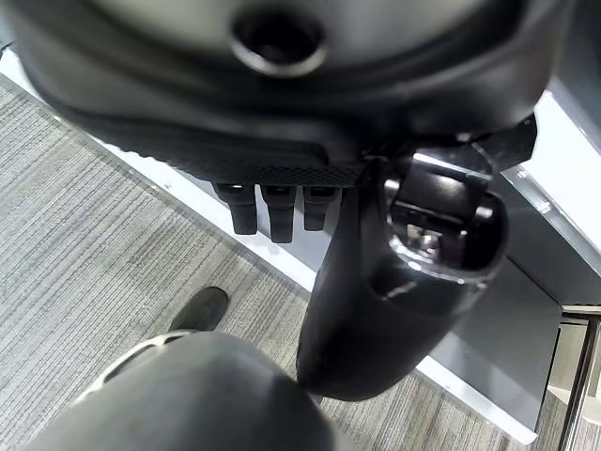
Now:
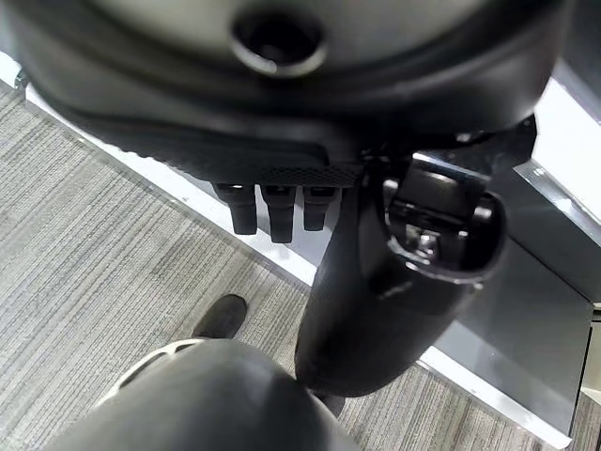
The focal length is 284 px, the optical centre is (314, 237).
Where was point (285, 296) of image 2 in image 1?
[268, 290]
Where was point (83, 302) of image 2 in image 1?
[54, 289]
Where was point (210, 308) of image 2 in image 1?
[190, 300]
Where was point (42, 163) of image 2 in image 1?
[15, 141]
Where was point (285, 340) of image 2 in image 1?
[267, 334]
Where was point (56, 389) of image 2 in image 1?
[24, 379]
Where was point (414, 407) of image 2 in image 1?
[390, 402]
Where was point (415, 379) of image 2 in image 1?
hidden
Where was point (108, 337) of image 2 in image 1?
[80, 327]
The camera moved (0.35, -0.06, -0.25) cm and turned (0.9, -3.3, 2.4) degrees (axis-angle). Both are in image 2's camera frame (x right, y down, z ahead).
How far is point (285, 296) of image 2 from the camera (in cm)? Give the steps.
In image 1: (268, 290)
Lens distortion: small
Without the rotation = (268, 290) rotated by (-0.9, 3.3, -2.4) degrees = (287, 296)
Shift in x = 287 - 285 = 2 px, too small to triangulate
Estimated depth: about 59.9 cm
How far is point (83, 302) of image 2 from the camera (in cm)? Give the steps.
In image 1: (54, 289)
Lens distortion: small
Without the rotation = (54, 289) rotated by (-0.9, 3.3, -2.4) degrees = (84, 301)
Shift in x = 84 - 83 = 1 px, too small to triangulate
Estimated depth: about 50.8 cm
